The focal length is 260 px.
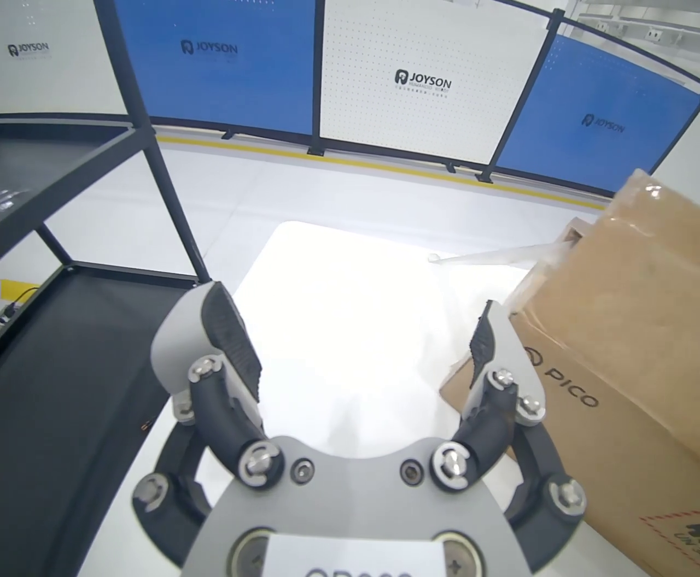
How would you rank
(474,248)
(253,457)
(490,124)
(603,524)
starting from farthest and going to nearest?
(490,124), (474,248), (603,524), (253,457)

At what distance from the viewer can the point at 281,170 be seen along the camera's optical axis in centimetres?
188.3

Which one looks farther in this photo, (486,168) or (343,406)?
(486,168)

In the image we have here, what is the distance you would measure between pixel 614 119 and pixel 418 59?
160.9 cm

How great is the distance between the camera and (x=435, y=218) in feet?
5.670

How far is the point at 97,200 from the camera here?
1.390 metres

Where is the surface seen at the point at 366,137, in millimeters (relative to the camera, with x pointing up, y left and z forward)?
(1209, -79, 2055)

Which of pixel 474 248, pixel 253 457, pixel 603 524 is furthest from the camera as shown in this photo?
pixel 474 248

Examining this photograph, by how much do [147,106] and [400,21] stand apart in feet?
6.398

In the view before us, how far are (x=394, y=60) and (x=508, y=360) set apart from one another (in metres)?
2.223

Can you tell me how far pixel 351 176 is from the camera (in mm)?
1956

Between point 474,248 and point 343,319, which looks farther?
point 474,248

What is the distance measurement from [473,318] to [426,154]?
2.126m

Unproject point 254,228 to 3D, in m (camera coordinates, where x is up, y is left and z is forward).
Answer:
(0.341, 0.567, 1.447)

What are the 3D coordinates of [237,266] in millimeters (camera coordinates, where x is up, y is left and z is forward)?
(108, 574, 1255)

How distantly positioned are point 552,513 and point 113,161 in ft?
1.689

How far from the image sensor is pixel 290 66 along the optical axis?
1713 mm

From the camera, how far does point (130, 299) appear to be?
0.580m

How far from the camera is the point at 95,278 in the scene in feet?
1.974

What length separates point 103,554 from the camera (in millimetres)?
183

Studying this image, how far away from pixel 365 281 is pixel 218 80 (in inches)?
88.46

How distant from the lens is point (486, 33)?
5.002ft

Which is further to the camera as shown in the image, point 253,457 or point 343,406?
point 343,406
